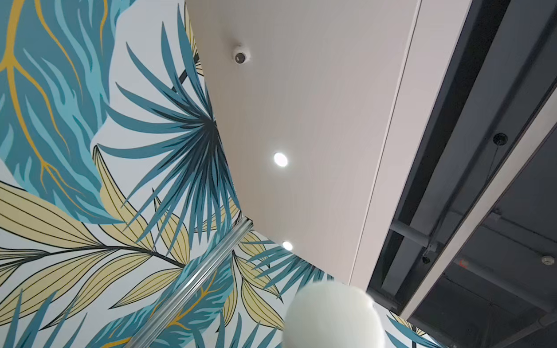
how about the point at (94, 56), is it farther than 90 centimeters from the camera
(Y/N) -> N
what's the real distance the point at (94, 56) to the point at (457, 19) -> Looks like 142.5 centimeters.
Check whether the distance from the camera to the point at (14, 279) is below 100 centimeters. (Y/N) -> Y
Depth comparison between the point at (100, 322) and the point at (111, 112): which is farther? -> The point at (100, 322) is deeper.
The point at (396, 168) or the point at (49, 146), which one's closer? -> The point at (49, 146) is closer to the camera.
How much distance separates the camera from the point at (457, 19)? -> Looks like 129.9 centimeters.
how far apart the point at (100, 322) and the point at (14, 279) -> 22.4 centimeters or so.
